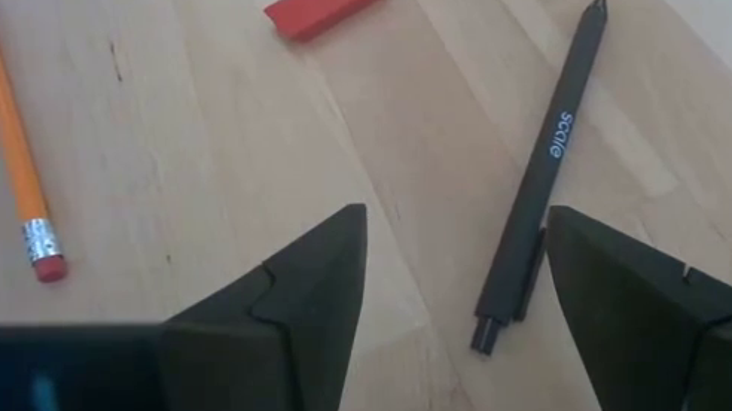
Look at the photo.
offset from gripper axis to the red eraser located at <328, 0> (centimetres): 4.8 to the left; 4.4 up
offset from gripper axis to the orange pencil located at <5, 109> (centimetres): 16.2 to the left; 0.9 up
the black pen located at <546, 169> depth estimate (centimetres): 15.7
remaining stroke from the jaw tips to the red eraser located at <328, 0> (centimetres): 11.0
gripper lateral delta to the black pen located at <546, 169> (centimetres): 3.1 to the right
